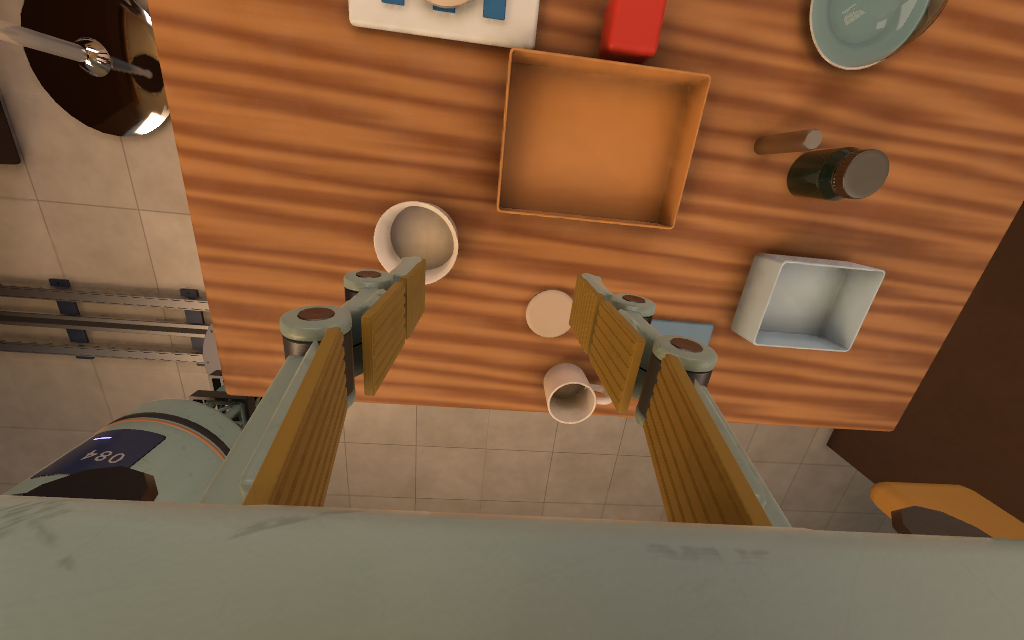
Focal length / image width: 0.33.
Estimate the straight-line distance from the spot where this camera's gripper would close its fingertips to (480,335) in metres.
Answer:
0.400

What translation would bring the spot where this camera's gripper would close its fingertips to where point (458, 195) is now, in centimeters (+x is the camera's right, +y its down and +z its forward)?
(-6.9, -16.6, 31.7)

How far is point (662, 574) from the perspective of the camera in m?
0.028

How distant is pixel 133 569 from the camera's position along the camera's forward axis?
0.024m

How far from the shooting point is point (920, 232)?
1.876 feet

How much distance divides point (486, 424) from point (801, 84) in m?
1.521

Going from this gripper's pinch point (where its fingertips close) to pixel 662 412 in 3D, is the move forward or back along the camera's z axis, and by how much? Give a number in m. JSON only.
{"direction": "back", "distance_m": 0.083}

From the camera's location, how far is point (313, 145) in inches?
19.12

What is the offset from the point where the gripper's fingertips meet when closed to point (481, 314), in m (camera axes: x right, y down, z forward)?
(-0.042, -0.001, 0.383)

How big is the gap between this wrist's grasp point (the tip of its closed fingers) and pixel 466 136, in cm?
37.8

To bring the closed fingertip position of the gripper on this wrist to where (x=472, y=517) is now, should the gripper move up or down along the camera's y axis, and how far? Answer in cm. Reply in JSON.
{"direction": "down", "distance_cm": 2.5}

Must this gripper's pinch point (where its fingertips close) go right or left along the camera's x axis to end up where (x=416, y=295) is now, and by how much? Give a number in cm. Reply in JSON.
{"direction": "left", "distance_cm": 4.4}

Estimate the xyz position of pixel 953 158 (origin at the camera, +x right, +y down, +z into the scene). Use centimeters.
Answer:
(63.6, -23.3, 53.4)

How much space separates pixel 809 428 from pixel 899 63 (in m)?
1.826

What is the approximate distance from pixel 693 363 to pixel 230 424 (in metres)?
1.024

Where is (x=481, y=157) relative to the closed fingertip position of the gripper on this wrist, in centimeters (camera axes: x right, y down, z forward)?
(-3.5, -21.2, 30.1)

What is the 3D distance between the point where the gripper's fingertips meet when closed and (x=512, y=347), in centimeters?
41.0

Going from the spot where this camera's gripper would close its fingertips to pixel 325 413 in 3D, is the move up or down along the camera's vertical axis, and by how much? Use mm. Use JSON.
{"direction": "down", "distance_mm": 32}

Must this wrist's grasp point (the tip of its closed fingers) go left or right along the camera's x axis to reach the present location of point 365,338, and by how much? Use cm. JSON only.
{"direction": "left", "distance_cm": 4.5}

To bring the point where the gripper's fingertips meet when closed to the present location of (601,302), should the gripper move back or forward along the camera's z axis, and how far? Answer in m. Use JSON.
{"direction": "back", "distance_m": 0.026}
